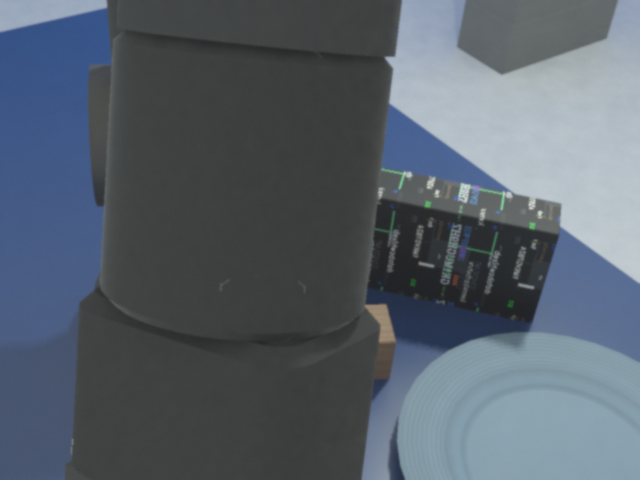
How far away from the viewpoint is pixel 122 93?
222 millimetres

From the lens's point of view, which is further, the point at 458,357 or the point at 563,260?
the point at 563,260

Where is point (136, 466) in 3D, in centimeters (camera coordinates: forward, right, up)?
(24.2, -4.8, -5.9)

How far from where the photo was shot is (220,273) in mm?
216

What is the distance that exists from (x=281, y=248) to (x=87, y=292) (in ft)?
1.819

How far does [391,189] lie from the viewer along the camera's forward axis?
0.720 m

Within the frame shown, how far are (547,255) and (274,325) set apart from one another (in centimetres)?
51.9

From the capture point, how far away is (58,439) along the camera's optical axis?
24.78 inches

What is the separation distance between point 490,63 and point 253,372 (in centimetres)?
284.5

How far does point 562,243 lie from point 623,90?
2252 mm

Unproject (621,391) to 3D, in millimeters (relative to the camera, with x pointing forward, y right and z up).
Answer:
(689, 222, -112)

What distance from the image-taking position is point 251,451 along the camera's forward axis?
223mm

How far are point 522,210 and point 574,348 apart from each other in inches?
4.45

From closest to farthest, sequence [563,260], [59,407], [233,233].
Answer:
[233,233]
[59,407]
[563,260]

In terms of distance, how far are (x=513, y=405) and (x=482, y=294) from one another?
102 millimetres

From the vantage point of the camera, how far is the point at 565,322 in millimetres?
756

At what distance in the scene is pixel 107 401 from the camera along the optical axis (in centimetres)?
24.4

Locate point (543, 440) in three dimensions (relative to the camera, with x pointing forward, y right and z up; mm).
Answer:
(655, 157, -141)

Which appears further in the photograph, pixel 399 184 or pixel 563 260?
pixel 563 260

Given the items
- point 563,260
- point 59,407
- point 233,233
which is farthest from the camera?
point 563,260

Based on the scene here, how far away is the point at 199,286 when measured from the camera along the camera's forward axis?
21.7cm

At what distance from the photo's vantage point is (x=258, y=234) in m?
0.214

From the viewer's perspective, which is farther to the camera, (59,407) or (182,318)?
(59,407)
